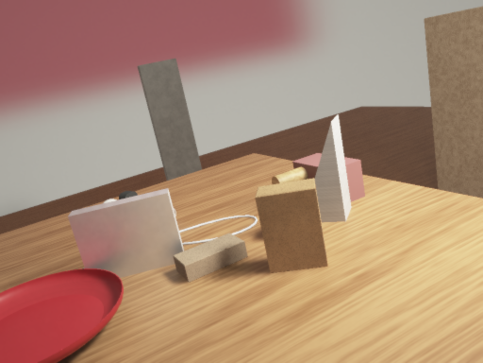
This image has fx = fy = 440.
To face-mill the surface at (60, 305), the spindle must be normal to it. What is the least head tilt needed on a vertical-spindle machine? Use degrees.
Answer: ~0 degrees
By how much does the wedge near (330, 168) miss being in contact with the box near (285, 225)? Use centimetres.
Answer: ~9.2 centimeters
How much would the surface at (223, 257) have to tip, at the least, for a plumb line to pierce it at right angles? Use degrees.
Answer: ~90 degrees
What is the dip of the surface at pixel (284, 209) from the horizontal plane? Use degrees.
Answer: ~90 degrees
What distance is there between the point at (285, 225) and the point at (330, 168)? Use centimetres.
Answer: ~14.3 centimeters
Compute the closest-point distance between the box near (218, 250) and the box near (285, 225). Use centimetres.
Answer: ~3.6 centimeters
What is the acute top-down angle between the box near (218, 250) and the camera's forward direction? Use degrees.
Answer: ~64 degrees
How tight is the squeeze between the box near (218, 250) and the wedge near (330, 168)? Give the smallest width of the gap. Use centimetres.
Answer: ~10.9 centimeters
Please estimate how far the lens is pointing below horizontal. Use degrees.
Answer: ~16 degrees
